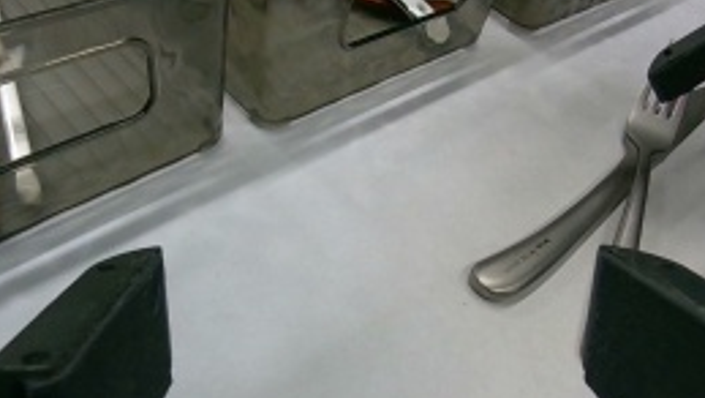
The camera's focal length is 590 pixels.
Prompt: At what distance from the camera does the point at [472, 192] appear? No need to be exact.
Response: ~256 millimeters

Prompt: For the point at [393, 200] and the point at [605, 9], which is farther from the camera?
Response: the point at [605, 9]

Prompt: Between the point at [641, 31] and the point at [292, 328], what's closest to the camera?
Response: the point at [292, 328]

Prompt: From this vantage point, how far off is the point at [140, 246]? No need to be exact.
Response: ~205 millimeters

